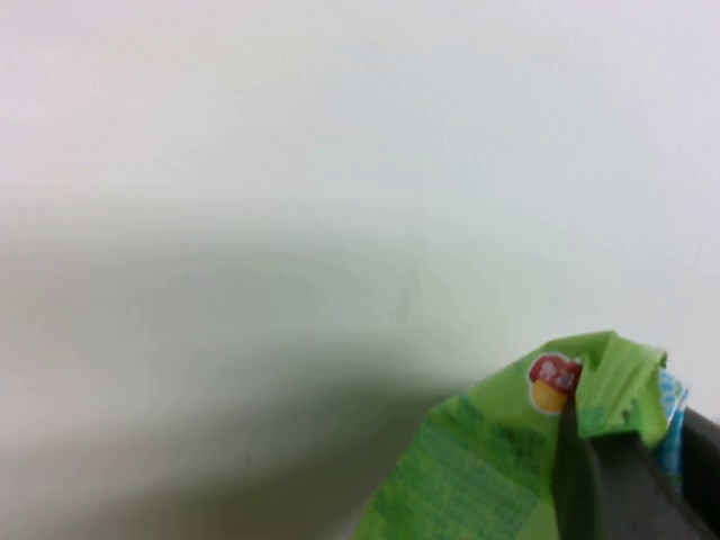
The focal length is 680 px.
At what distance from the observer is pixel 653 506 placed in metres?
0.079

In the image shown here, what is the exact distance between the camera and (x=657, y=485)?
83 millimetres

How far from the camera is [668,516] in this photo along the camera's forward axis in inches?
3.03
